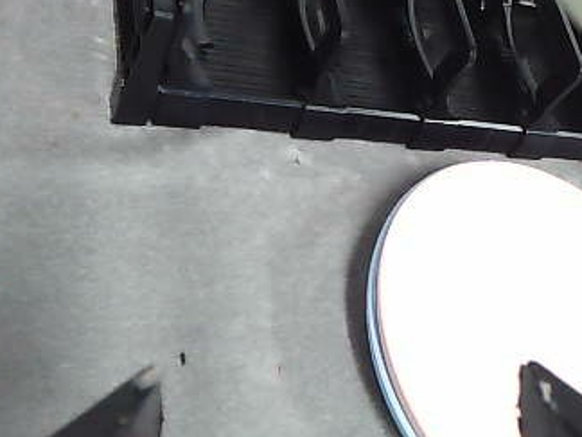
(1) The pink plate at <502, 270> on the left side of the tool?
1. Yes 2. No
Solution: 2.
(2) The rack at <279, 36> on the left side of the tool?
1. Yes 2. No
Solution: 1.
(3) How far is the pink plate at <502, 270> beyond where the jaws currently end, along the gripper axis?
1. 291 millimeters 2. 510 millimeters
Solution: 1.
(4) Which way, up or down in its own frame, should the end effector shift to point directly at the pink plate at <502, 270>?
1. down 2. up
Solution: 1.
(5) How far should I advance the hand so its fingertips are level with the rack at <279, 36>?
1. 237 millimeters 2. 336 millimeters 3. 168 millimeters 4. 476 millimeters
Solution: 2.
